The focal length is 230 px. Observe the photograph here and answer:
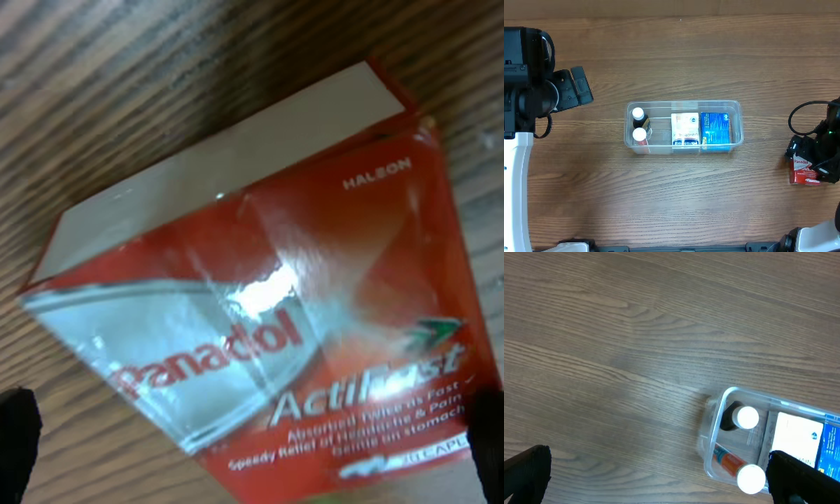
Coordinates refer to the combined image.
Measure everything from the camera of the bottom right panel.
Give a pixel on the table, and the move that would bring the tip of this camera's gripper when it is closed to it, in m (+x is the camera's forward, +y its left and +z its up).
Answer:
[574,336], offset (0.298, 0.167, 0.108)

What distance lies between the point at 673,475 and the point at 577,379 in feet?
0.783

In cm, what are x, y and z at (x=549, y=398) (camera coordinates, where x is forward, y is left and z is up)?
(37.7, 21.1, -3.6)

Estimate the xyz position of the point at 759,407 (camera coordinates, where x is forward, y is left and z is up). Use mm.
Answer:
(430, -161, -54)

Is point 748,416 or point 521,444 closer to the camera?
point 748,416

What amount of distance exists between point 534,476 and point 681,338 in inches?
14.36

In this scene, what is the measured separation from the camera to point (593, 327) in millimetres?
400

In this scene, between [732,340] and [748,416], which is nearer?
[748,416]

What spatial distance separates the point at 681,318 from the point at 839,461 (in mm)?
369

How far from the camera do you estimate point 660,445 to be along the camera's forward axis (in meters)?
0.398

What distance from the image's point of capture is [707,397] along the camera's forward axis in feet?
1.375

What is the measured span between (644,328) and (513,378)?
0.243 m

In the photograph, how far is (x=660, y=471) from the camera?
0.394 m

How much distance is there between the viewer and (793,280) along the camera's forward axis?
467 mm

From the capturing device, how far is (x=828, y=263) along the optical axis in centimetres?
48.2

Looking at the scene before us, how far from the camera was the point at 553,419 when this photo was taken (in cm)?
37.5

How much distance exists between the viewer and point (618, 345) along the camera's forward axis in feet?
1.323

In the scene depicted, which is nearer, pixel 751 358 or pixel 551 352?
pixel 551 352
